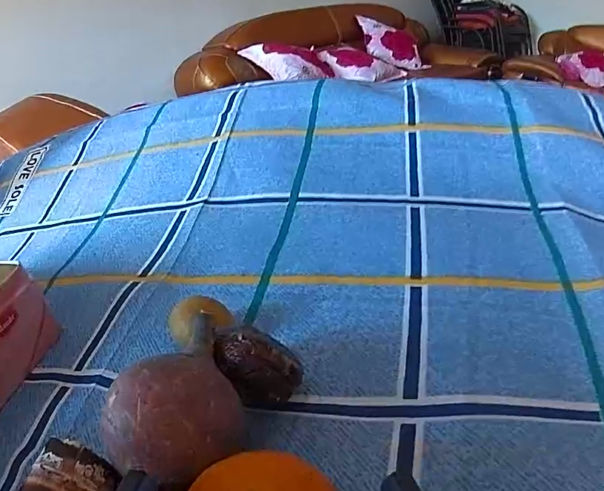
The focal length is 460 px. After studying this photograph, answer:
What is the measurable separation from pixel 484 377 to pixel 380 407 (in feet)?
0.142

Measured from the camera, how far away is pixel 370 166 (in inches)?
12.42

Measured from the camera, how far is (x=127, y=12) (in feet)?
7.103

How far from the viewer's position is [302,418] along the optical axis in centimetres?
15.7

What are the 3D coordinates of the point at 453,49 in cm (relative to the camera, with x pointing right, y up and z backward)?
(113.0, 153.0, -308.6)

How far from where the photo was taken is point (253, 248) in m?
0.263

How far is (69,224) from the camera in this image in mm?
343

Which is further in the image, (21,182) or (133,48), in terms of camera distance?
(133,48)

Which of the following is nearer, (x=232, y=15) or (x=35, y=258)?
(x=35, y=258)

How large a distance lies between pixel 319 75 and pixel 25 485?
91.09 inches

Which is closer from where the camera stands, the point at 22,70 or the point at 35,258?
the point at 35,258

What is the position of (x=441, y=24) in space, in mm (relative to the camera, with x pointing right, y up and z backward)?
(1202, 1977, -3495)

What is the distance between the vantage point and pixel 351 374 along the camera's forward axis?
17.3 cm

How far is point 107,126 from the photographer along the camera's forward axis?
43.2 centimetres

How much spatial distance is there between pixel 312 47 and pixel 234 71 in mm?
609

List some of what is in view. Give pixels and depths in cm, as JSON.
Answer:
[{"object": "tablecloth", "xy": [483, 370], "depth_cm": 16.2}]

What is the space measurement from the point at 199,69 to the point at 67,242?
224.5cm

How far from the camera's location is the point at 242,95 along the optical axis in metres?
0.400
